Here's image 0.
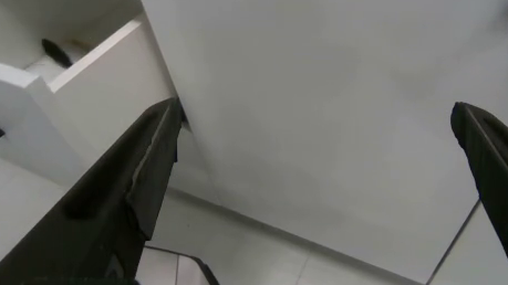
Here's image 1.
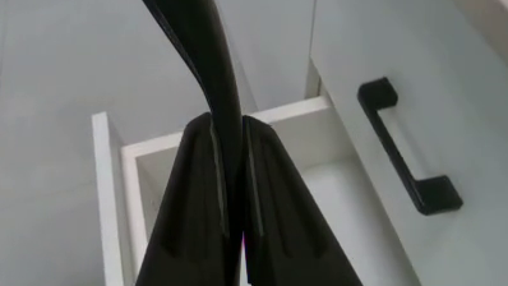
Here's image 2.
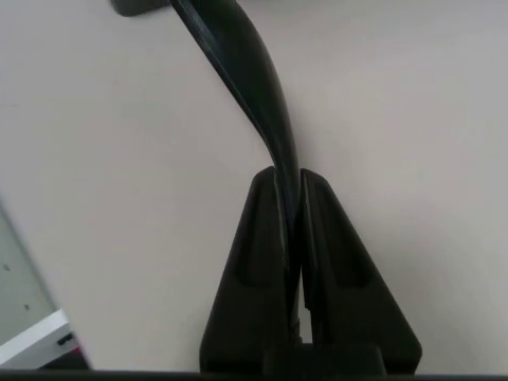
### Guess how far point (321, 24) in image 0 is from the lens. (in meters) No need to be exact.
0.31

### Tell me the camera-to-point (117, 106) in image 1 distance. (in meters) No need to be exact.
1.08

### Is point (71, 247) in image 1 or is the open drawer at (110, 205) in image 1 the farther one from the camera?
point (71, 247) in image 1

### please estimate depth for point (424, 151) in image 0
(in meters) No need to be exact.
0.37

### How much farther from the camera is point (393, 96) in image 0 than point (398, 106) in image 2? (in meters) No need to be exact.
0.19

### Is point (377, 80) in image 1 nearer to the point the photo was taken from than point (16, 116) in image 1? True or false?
True

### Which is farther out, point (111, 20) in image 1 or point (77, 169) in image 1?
point (111, 20) in image 1

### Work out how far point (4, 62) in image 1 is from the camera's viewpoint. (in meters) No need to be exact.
1.23

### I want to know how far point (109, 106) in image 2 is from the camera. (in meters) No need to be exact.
0.13

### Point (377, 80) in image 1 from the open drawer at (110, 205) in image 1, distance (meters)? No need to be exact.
0.26

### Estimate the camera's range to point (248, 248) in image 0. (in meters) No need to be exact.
0.78

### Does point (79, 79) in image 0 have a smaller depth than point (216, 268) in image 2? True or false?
False

